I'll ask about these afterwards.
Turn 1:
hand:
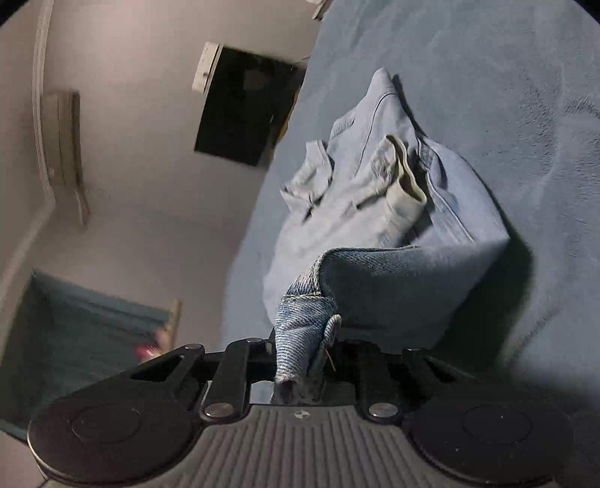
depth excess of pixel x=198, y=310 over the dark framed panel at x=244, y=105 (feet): 1.8
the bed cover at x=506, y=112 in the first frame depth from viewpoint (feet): 0.6
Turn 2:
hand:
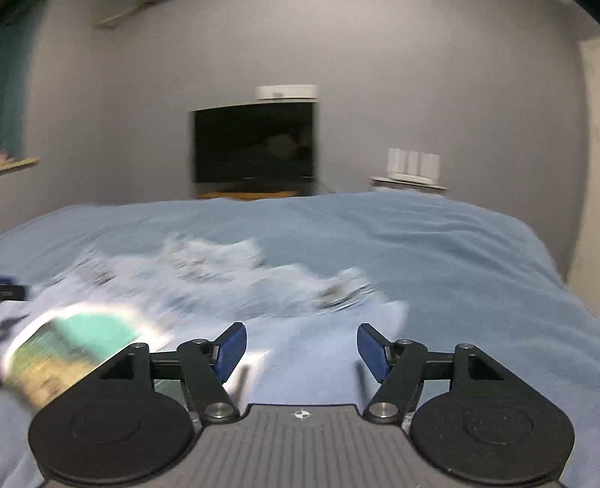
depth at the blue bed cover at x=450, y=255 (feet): 1.5
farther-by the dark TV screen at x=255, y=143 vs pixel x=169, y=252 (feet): 4.1
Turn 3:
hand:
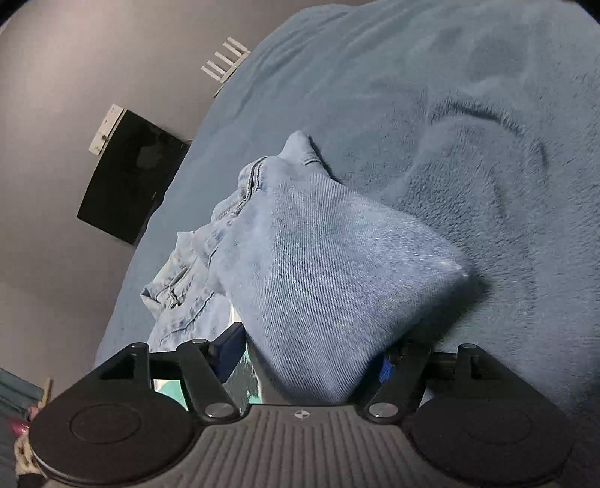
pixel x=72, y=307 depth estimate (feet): 5.9
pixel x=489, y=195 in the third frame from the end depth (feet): 0.6
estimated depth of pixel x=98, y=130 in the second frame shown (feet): 5.5
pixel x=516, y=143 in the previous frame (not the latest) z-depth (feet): 4.9
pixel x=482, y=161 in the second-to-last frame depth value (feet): 5.3
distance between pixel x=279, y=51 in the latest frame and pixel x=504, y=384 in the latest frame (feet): 2.5
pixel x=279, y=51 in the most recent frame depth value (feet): 1.9
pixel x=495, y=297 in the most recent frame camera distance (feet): 0.4
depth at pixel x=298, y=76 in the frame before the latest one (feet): 5.1
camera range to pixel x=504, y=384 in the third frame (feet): 0.2
